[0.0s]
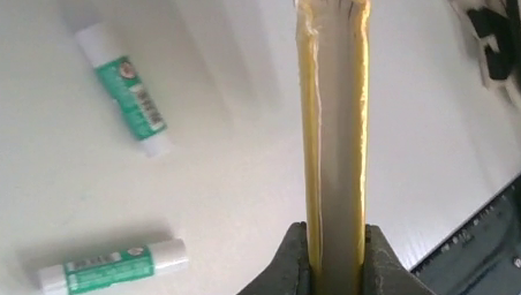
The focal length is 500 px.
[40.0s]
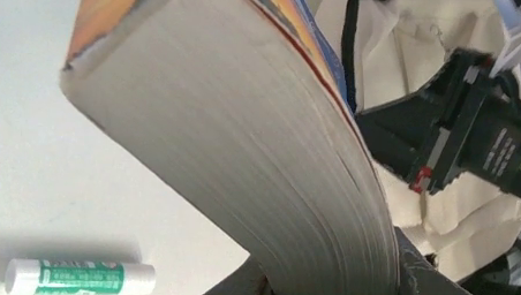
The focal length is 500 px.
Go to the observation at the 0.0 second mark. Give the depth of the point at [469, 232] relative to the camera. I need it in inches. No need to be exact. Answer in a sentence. The point at [469, 232] has a depth from the camera of 18 inches.
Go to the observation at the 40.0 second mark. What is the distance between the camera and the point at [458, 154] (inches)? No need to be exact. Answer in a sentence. Measured from the camera, the point at [458, 154] is 12 inches away.
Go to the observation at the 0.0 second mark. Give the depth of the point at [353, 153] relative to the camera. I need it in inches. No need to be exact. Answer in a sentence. As far as I can tell, the point at [353, 153] is 4 inches from the camera.
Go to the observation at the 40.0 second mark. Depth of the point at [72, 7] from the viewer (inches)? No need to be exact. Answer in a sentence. Looking through the camera, the point at [72, 7] is about 13 inches away.
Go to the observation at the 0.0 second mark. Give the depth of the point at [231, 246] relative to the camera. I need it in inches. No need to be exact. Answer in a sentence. Looking through the camera, the point at [231, 246] is about 14 inches away.
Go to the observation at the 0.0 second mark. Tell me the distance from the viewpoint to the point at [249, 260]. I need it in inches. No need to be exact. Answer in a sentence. The point at [249, 260] has a depth from the camera of 14 inches.
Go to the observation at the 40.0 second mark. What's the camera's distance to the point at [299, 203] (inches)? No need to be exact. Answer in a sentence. Seen from the camera, the point at [299, 203] lies at a depth of 3 inches.
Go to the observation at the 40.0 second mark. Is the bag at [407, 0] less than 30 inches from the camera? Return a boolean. true
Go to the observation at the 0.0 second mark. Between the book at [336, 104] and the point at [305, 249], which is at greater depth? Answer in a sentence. Between the book at [336, 104] and the point at [305, 249], the greater distance from the camera belongs to the point at [305, 249].
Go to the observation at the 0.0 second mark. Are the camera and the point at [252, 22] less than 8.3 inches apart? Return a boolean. false
